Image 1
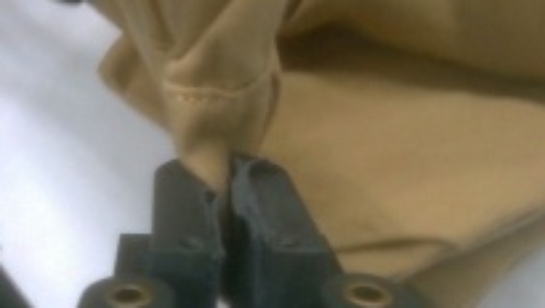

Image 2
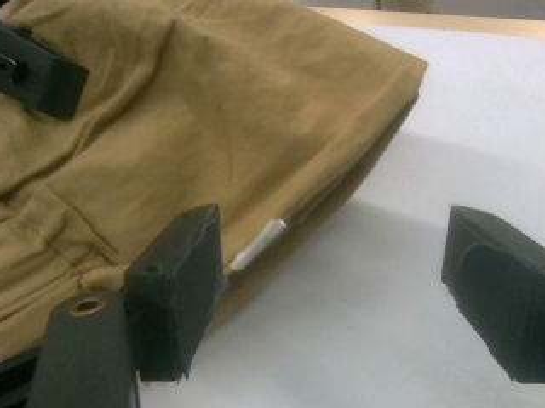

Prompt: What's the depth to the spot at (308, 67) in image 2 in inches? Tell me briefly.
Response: Around 6.9 inches.

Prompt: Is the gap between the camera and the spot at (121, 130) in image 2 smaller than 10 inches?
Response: Yes

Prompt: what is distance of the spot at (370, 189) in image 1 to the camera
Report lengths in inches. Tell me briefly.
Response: Depth: 5.1 inches.

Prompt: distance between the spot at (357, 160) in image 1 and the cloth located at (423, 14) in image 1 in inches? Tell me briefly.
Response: Approximately 1.6 inches.

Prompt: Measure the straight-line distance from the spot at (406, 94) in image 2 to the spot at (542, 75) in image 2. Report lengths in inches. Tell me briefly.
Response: Straight line: 9.5 inches.

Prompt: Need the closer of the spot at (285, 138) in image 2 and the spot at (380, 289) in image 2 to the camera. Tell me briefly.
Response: The spot at (285, 138) in image 2, it seems.

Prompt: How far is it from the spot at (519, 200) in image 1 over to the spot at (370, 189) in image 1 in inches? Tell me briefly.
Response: 1.1 inches or so.

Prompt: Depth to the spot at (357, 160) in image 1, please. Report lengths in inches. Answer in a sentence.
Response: I'd estimate 5.5 inches.

